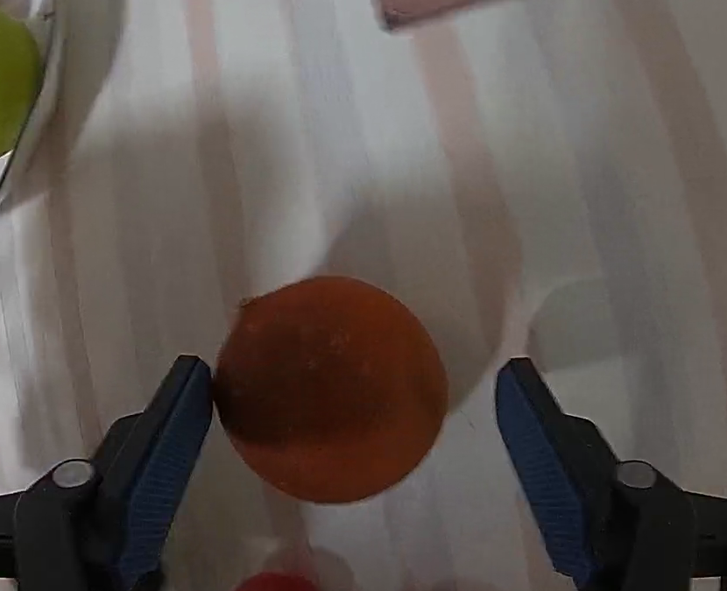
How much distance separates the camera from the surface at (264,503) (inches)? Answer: 6.6 inches
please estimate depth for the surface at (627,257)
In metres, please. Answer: 0.133 metres
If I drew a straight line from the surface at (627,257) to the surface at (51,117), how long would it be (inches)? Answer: 8.8 inches
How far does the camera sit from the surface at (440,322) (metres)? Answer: 0.150 metres
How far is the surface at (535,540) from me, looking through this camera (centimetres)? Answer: 14.2 centimetres
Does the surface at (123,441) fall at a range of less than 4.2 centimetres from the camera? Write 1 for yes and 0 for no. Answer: 0
